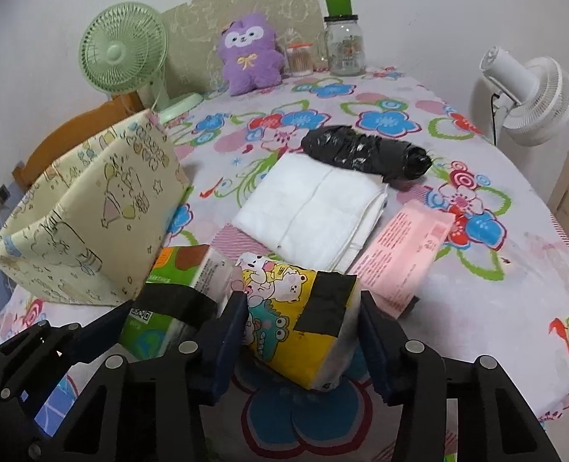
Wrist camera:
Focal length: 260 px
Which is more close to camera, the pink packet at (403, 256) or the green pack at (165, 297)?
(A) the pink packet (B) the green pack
B
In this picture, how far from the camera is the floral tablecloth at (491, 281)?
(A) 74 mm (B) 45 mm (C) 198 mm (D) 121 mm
D
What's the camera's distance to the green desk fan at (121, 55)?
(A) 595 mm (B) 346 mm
B
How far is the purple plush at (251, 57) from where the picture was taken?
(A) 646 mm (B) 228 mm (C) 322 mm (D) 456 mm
D
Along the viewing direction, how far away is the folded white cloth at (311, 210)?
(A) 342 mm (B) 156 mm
B
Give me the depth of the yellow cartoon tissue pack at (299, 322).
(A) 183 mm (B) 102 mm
B
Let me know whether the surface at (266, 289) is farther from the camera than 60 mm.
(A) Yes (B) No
A
